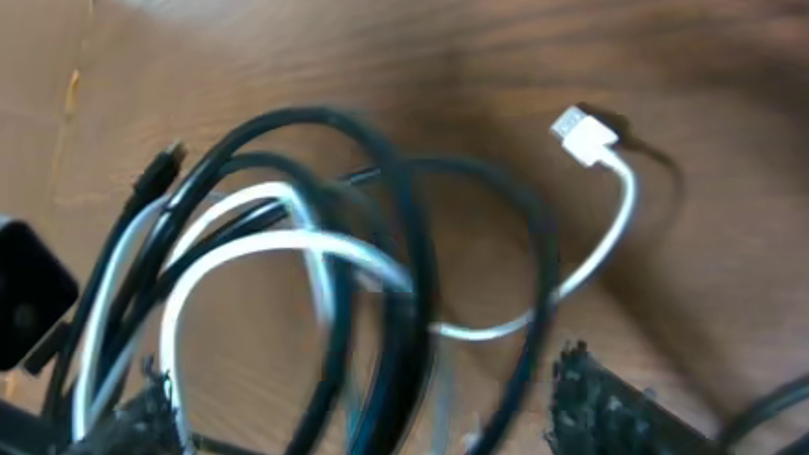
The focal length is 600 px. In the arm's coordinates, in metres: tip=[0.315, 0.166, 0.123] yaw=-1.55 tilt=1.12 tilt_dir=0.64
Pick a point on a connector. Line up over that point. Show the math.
Connector: at (586, 137)
Spot straight below the gripper: (695, 443)
Offset right in the picture ≈ -0.014 m
Offset up in the picture ≈ 0.104 m
Picture right, in the arm's axes = (cos(yaw), sin(yaw)) = (cos(-1.55), sin(-1.55)) = (0.021, -1.000)
Picture up, in the arm's axes = (-sin(yaw), cos(yaw)) = (1.000, 0.021)
Move = offset right × picture right + offset up × picture up = -0.014 × (0.021, -1.000) + 0.104 × (1.000, 0.021) = (0.104, 0.016) m
Goal = tip + move = (0.315, 0.166) + (0.104, 0.016) = (0.419, 0.182) m
Distance to move = √(0.104² + 0.016²) = 0.105 m
Lined up before the move (within 0.02 m)? 0.105 ≥ 0.02, so no
